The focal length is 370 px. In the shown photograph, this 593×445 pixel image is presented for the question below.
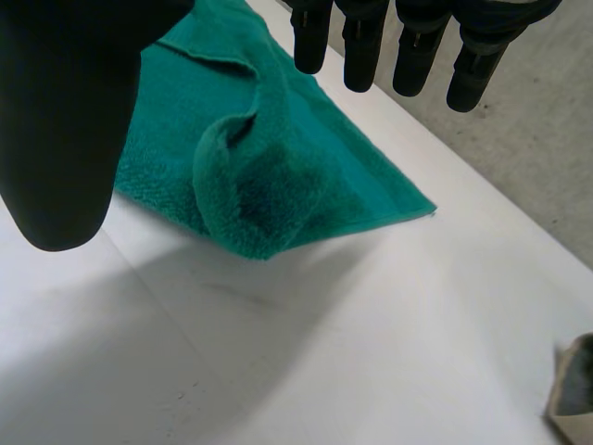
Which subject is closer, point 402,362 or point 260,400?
point 260,400

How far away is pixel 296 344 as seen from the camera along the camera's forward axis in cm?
17.5

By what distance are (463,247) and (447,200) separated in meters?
0.080

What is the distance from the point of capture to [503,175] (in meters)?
0.556

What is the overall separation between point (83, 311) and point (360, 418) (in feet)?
0.418

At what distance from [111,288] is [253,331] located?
6.3cm

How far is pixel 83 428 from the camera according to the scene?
4.51 inches

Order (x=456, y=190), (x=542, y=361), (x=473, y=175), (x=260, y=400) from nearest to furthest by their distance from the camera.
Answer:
(x=260, y=400) → (x=542, y=361) → (x=456, y=190) → (x=473, y=175)

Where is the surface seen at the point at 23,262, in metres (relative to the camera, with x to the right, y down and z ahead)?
(-0.103, 0.017, 0.138)

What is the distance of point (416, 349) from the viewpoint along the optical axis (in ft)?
0.706

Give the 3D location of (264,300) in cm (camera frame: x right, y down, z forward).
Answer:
(-1.4, 4.0, 18.1)

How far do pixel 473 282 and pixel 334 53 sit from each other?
48.8cm

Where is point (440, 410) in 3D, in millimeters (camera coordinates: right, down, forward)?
(78, 101, 192)

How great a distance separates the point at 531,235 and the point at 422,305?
0.340m

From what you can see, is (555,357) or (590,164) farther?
(590,164)

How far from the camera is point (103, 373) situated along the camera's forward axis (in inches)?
5.02

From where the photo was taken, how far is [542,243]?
0.489 meters

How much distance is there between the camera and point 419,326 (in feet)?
0.758

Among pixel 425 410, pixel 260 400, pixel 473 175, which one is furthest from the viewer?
pixel 473 175

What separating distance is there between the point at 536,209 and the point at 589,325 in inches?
8.79

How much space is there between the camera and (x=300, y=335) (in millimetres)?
179

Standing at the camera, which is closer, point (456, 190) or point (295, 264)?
point (295, 264)

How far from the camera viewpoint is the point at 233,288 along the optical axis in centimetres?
17.7
